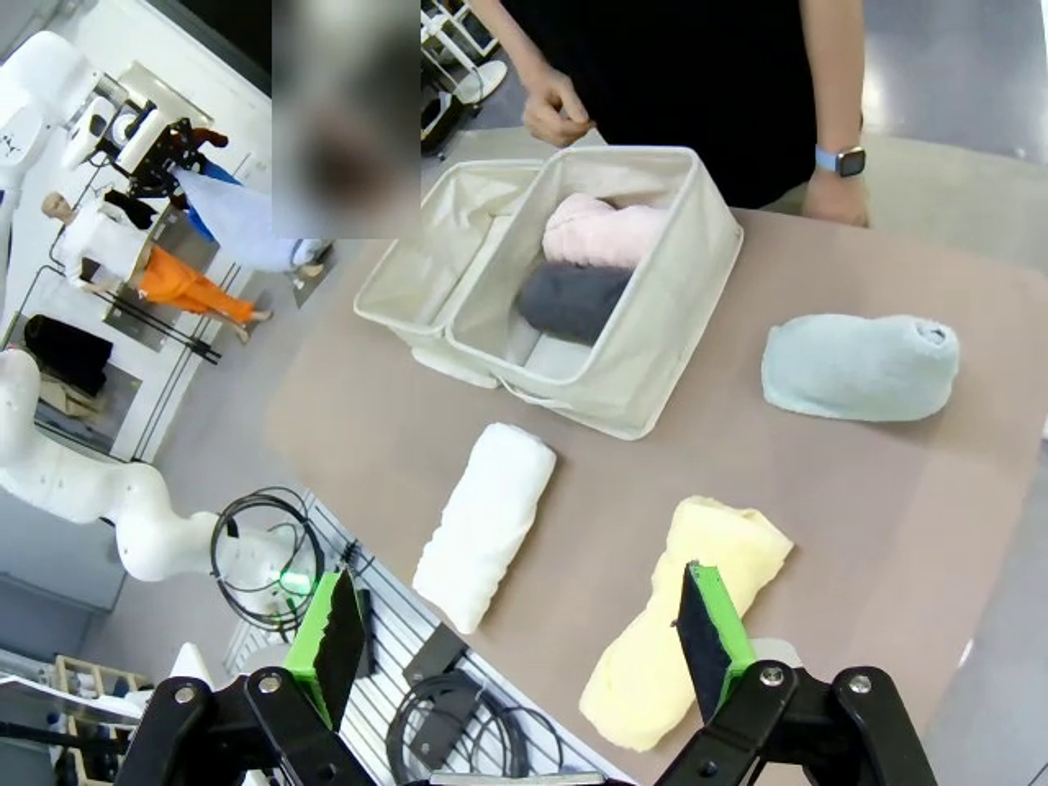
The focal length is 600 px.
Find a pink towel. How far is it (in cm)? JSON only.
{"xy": [587, 233], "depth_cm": 62.1}
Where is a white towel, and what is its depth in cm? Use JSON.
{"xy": [488, 511], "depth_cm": 61.0}
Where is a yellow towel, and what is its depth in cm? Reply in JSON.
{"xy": [639, 695], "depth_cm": 44.0}
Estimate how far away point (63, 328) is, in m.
3.186
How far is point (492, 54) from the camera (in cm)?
334.5
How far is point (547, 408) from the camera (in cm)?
70.8
